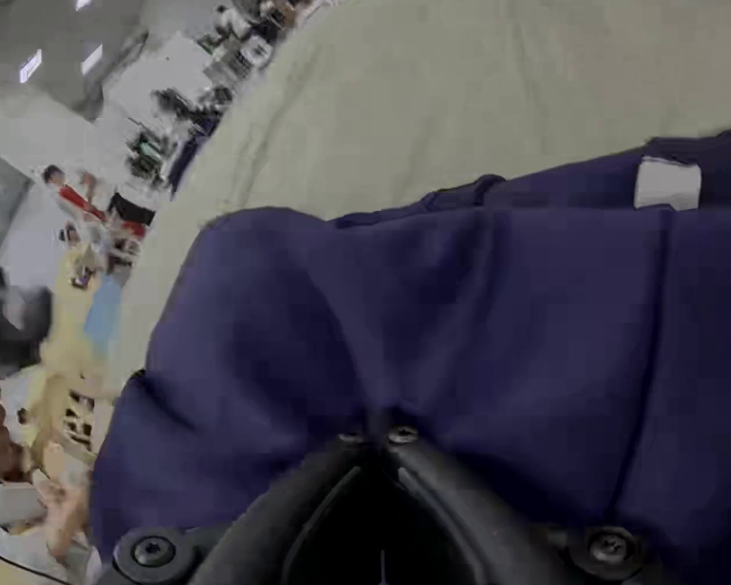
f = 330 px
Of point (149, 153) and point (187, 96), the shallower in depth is point (149, 153).
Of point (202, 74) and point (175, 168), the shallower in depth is point (175, 168).
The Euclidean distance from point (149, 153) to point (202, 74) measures 1.7m.
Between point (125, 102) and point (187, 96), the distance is 1.1m.
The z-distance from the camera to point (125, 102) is 3.7m.
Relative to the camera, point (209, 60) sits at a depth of 4.0m.
